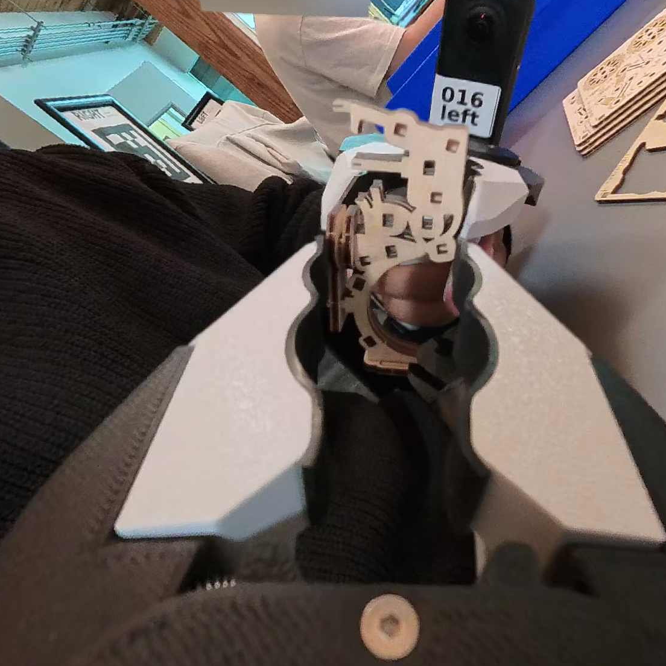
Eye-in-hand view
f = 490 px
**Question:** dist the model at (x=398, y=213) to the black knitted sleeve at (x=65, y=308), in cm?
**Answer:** 21.6

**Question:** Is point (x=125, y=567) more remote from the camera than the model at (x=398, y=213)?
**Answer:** no

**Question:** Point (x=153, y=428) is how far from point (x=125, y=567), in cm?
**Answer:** 2.2

